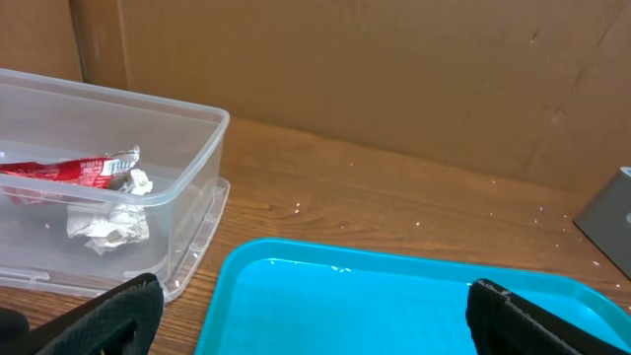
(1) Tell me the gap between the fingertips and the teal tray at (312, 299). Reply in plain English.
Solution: Distance from the fingertips to the teal tray at (312, 299): 7.8 in.
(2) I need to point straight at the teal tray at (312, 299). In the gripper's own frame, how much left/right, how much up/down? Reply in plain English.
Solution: Move 0.1 in left and 5.8 in down.
